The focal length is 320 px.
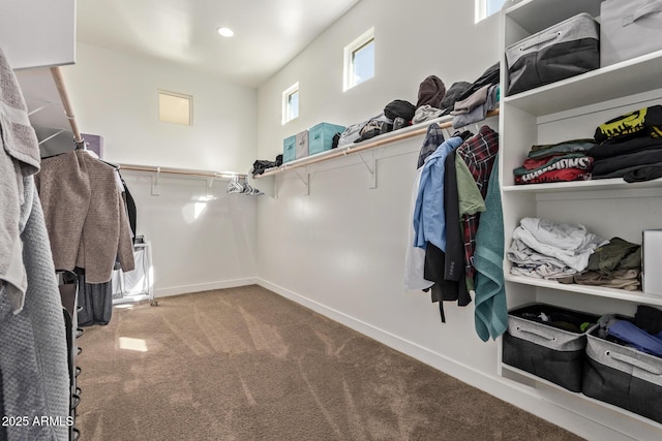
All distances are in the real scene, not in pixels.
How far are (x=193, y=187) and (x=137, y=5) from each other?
2106mm

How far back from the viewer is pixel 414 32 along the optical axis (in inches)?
97.0

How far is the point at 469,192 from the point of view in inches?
60.6

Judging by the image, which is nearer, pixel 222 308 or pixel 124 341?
pixel 124 341

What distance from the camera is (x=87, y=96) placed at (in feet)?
12.3

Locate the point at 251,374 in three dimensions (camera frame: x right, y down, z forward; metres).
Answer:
(-0.53, 1.03, 2.15)

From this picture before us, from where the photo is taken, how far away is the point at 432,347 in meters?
2.29

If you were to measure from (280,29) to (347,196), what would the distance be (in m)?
1.94

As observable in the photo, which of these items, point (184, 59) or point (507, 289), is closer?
point (507, 289)

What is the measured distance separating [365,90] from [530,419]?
104 inches

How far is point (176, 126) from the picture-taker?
4.32 metres

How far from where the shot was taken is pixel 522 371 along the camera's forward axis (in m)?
1.49

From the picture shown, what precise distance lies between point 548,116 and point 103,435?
108 inches

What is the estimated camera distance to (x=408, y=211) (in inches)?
97.0

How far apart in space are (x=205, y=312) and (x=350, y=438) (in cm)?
244

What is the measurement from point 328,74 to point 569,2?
92.5 inches

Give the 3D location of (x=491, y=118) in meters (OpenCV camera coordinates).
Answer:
(0.90, -0.57, 1.79)

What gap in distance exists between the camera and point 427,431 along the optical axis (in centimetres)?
160

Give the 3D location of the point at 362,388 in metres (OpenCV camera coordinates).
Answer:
(0.19, 1.03, 1.96)

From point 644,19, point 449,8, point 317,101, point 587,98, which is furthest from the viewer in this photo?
point 317,101

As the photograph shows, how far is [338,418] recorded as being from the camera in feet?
5.56

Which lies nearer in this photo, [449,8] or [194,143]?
[449,8]

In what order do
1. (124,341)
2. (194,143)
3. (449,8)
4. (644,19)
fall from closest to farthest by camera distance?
1. (644,19)
2. (449,8)
3. (124,341)
4. (194,143)
